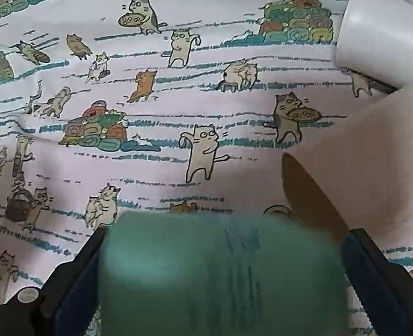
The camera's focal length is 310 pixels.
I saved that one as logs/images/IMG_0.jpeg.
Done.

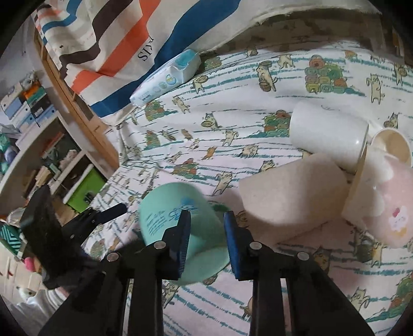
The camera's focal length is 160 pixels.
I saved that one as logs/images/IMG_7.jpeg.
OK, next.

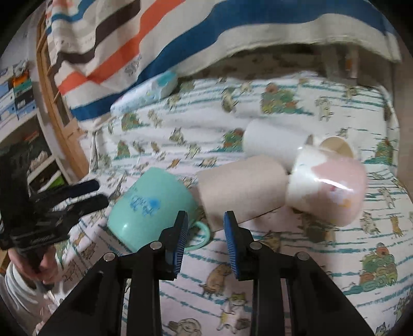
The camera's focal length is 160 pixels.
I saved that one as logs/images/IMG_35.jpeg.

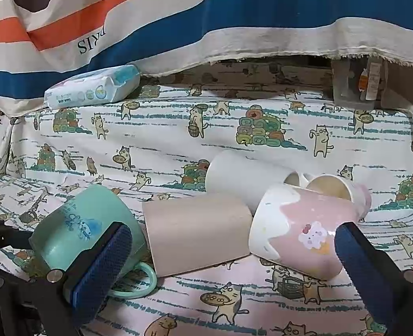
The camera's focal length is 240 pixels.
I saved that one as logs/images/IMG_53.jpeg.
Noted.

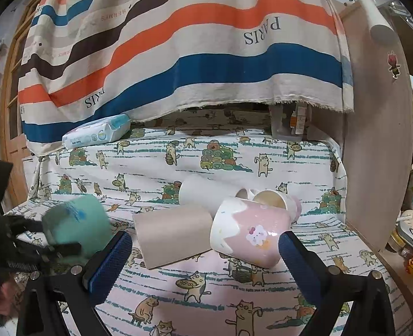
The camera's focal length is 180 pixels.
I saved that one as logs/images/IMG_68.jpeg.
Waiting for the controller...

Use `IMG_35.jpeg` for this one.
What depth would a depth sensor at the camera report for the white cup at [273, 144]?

Approximately 23.3 cm

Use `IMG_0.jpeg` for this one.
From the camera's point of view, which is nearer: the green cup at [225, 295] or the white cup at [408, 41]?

The green cup

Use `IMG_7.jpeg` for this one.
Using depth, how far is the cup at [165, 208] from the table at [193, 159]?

Approximately 22.7 cm

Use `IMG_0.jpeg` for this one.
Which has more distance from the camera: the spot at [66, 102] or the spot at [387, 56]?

The spot at [66, 102]

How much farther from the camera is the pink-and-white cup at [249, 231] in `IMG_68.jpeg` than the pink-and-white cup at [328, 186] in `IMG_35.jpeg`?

6.5 cm

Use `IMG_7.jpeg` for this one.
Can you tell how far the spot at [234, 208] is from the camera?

Approximately 22.0 cm

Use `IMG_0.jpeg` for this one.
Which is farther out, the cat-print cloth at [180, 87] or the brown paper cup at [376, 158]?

The cat-print cloth

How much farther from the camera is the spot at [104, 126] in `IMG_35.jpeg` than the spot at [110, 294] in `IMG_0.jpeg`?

36.7 cm

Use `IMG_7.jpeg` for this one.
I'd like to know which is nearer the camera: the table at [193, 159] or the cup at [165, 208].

The cup

